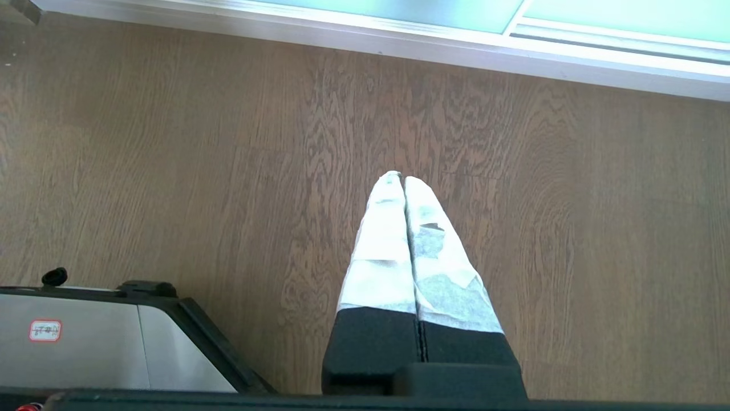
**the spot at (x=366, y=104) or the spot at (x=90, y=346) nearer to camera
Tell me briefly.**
The spot at (x=90, y=346).

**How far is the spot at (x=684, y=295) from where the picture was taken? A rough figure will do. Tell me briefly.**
Estimated at 69 cm.

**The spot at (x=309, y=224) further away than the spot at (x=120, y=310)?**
yes

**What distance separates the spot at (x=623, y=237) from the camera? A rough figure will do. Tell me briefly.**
It's about 71 cm away.

